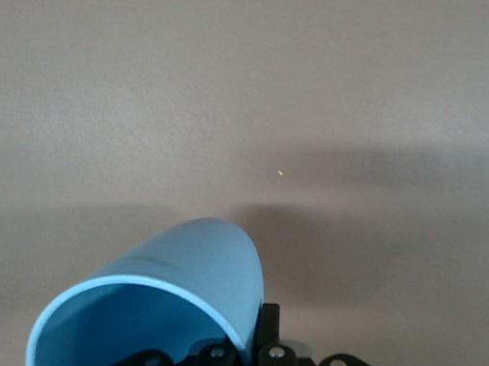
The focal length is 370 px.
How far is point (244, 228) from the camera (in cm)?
30.2
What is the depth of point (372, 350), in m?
0.325
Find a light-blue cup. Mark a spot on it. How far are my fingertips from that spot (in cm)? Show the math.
Where the fingertips would meet: at (256, 340), depth ≈ 16.4 cm
Light-blue cup: at (182, 289), depth ≈ 11.4 cm
Forward = object depth − fingertip depth = 11.4 − 16.4 = -5.0 cm
Right of the fingertips ≈ -2.0 cm
Down from the fingertips ≈ -3.5 cm
Straight-line distance = √(forward² + right² + down²) = √((-5.0)² + (-2.0)² + (-3.5)²) = 6.4 cm
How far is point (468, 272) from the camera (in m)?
0.320
